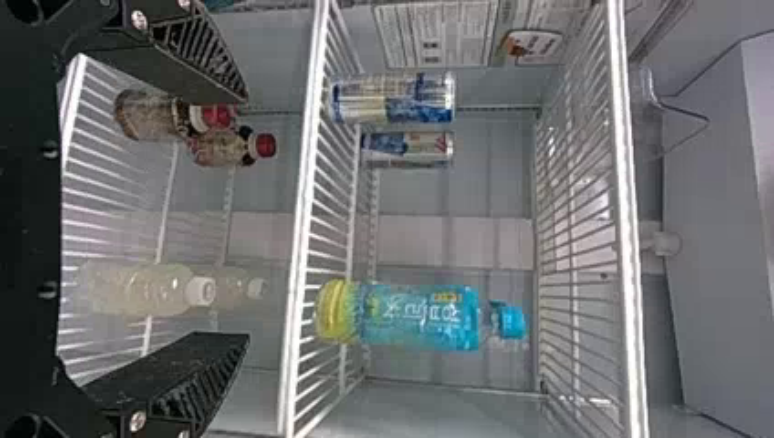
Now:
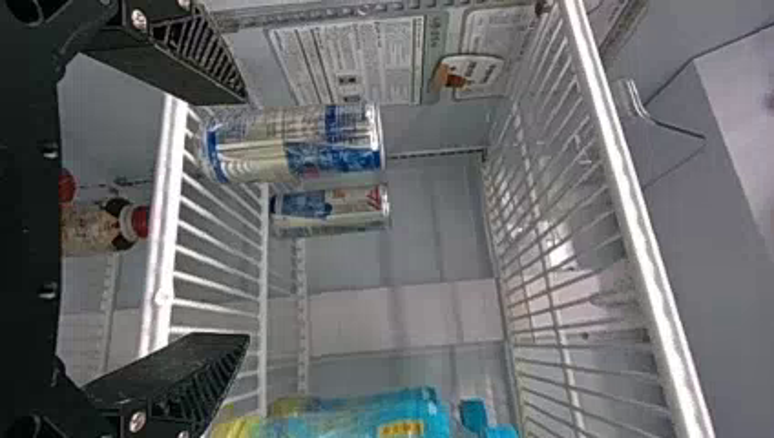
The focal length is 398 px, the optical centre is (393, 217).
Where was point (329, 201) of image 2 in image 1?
[406, 142]
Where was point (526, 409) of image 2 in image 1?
[542, 322]
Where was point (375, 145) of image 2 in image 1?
[448, 104]
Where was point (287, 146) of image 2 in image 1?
[387, 101]
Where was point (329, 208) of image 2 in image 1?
[406, 147]
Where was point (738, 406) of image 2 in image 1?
[713, 336]
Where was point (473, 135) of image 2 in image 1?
[531, 95]
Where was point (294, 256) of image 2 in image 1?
[371, 183]
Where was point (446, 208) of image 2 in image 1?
[500, 157]
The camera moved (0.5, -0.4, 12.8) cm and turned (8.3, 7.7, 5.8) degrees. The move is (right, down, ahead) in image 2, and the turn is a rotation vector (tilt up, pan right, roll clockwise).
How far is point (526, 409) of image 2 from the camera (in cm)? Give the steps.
Same point in image 1: (542, 322)
Lens distortion: small
Corrected for the turn = (542, 322) rotated by (-8.3, -7.7, -5.8) degrees = (502, 367)
Shift in y = 367 - 409 = -42 px
Pixels from centre = 367 - 217 = 150 px
Depth = (focal length * move down - pixels from centre * move ahead) / shift = (398 * (-0.4) - 150 * 12.8) / (-42) = (-159.2 - 1920) / (-42) = -2079.2 / (-42) = 49.5 cm
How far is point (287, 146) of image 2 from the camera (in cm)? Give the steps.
Same point in image 1: (387, 101)
Lens distortion: small
Corrected for the turn = (387, 101) rotated by (-8.3, -7.7, -5.8) degrees = (325, 164)
Shift in x = 325 - 287 = 38 px
Pixels from centre = 325 - 393 = -68 px
Depth = (focal length * move right - pixels from centre * move ahead) / shift = (398 * 0.5 - (-68) * 12.8) / 38 = (199 - (-870.4)) / 38 = 1069.4 / 38 = 28.1 cm
